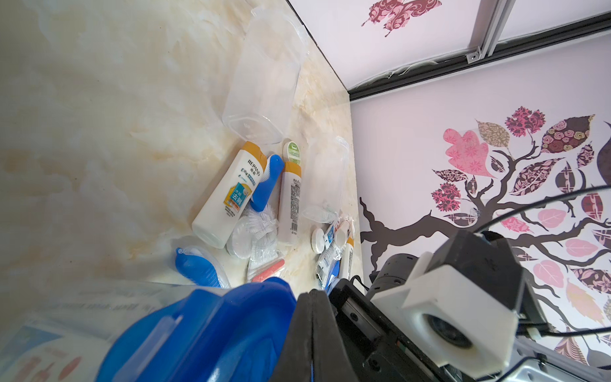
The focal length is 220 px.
The table at (x=91, y=92) further away than pixel (x=509, y=28)?

no

Depth to pixel (x=431, y=46), please. Round it.

Approximately 26 inches.

Report the depth value at pixel (x=201, y=268). Round it.

Pixel (x=201, y=268) sits about 8 inches away.

